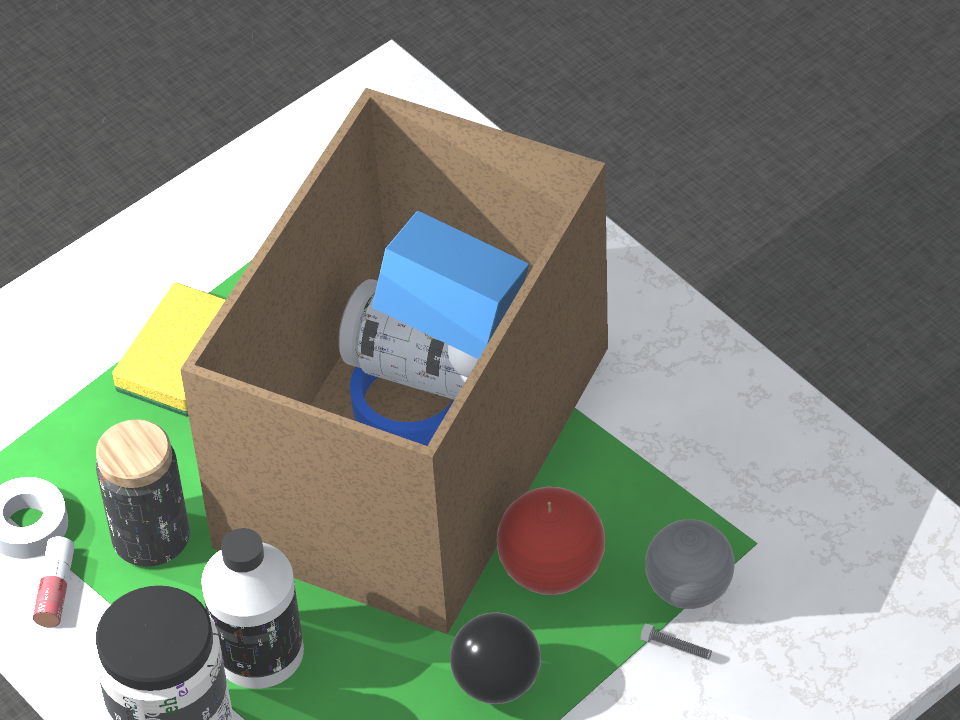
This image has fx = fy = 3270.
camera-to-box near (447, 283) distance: 2.40 metres
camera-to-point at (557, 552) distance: 2.41 metres
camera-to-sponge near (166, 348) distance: 2.60 metres
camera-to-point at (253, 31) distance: 3.75 metres
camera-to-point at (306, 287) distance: 2.50 metres
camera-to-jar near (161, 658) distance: 2.28 metres
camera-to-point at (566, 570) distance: 2.42 metres
